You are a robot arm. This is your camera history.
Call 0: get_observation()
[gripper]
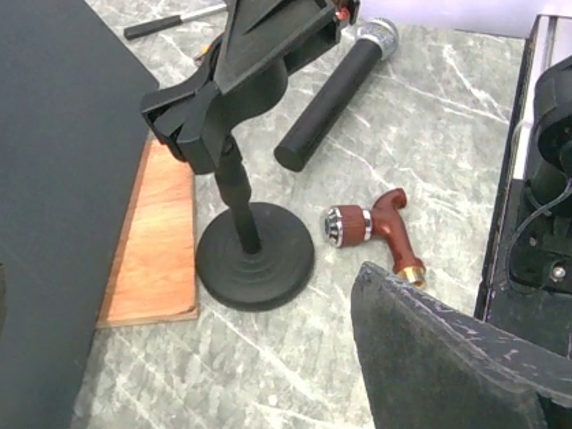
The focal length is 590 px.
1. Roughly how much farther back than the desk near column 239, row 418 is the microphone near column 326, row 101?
177 millimetres.
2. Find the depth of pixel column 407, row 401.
114 millimetres.
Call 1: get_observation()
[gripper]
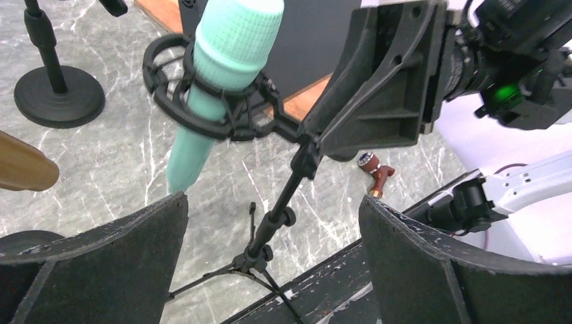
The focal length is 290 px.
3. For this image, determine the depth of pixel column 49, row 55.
369 millimetres.
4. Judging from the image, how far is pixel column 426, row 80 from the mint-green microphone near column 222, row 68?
142 millimetres.
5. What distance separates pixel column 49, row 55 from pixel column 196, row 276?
347 millimetres.
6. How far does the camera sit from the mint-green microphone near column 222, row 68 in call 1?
163 millimetres.
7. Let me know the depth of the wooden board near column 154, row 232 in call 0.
571 millimetres.
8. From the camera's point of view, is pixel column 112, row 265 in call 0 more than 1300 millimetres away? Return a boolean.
False
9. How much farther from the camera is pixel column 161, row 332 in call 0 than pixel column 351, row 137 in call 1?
308 millimetres.
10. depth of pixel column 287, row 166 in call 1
553 millimetres.
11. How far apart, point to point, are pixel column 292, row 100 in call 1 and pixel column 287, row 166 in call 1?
158 millimetres.
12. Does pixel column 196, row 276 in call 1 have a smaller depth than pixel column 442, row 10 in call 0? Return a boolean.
True
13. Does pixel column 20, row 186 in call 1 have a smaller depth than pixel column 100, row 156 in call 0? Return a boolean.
True
